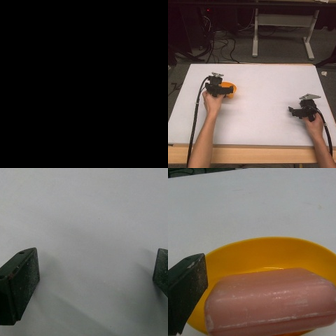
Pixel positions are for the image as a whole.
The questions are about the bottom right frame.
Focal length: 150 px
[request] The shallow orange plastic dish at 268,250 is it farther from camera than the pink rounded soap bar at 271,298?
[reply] yes
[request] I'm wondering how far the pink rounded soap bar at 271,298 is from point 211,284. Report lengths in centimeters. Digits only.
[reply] 6.4
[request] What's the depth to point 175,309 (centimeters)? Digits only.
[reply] 6.3
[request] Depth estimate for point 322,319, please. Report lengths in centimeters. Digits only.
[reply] 8.2
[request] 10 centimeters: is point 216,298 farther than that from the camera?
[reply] no
